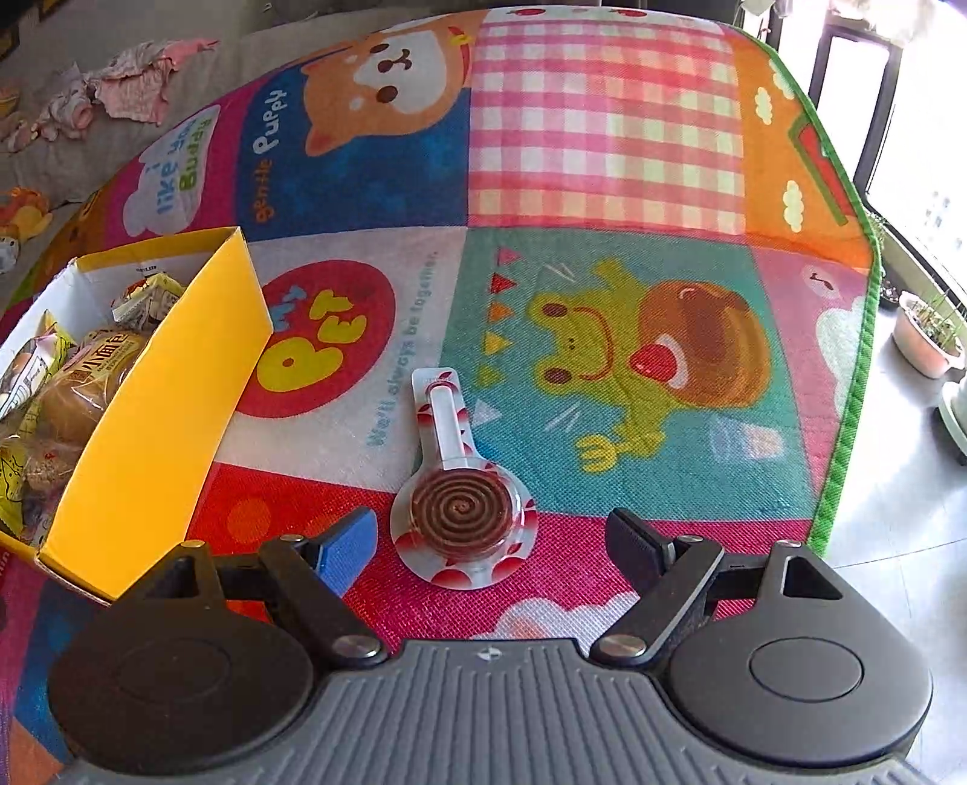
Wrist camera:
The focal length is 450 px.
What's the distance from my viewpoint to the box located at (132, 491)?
0.14 m
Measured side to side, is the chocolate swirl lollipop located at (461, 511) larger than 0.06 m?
no
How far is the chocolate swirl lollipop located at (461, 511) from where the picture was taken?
0.17 m
